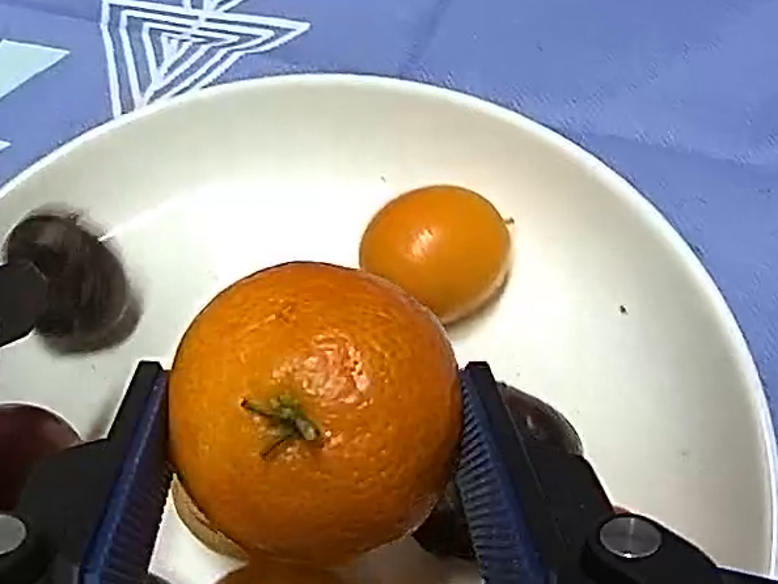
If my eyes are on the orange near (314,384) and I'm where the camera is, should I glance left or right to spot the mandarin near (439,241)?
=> Right
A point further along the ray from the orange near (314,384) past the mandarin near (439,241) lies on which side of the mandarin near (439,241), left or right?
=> Right
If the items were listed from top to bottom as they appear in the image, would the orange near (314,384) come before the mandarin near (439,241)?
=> No
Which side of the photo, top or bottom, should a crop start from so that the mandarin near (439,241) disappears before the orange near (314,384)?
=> Top
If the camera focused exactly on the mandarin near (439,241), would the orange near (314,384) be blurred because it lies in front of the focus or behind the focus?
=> In front of the focus
